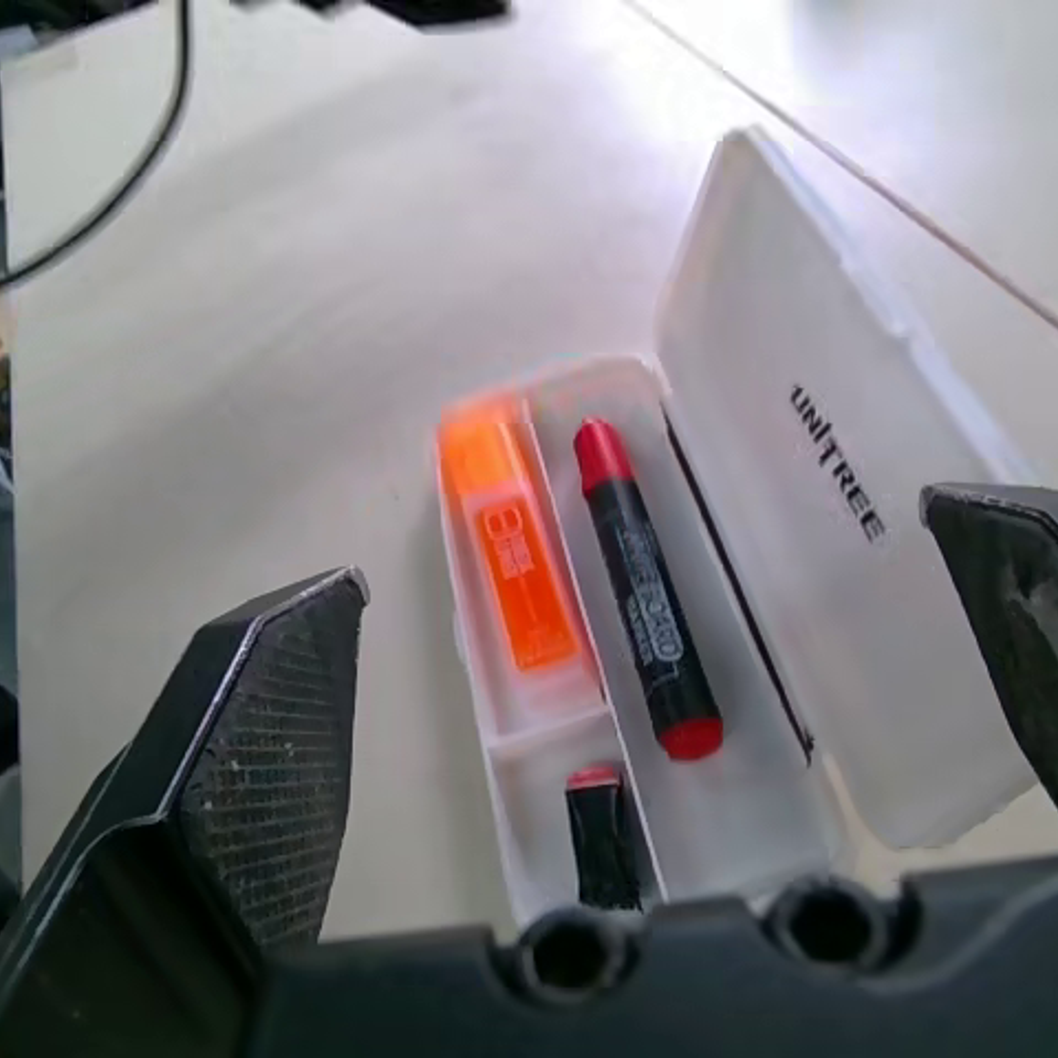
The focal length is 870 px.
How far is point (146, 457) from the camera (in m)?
0.334
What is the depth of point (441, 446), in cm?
30.2
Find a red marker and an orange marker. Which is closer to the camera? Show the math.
Red marker: pixel (686, 721), depth ≈ 23.2 cm
Orange marker: pixel (486, 472), depth ≈ 29.1 cm
Depths: 23.2 < 29.1
Closer: red marker
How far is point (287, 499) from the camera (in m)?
0.310
